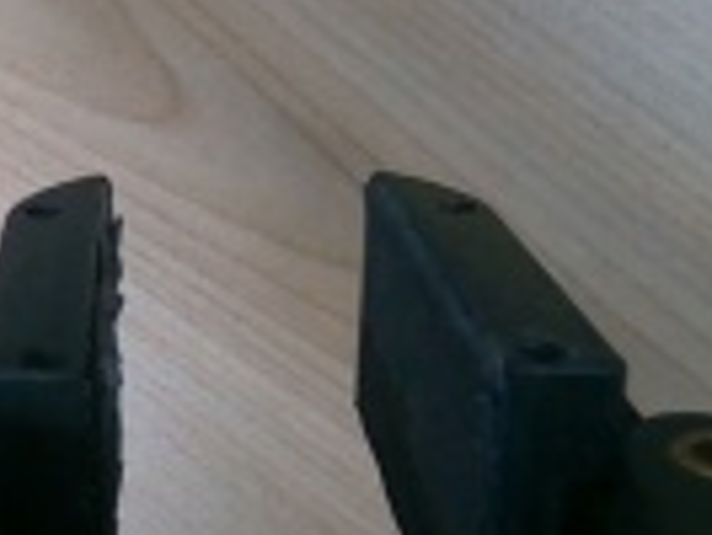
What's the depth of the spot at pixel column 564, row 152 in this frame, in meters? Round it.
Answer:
0.17 m
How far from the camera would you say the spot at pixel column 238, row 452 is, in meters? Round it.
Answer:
0.17 m
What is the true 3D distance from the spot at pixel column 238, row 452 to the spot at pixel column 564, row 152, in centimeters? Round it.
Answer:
6 cm
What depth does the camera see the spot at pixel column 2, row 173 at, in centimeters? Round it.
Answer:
17 cm
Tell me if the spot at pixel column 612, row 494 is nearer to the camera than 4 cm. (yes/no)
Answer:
no
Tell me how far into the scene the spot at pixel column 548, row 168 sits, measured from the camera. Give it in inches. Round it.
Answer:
7 in
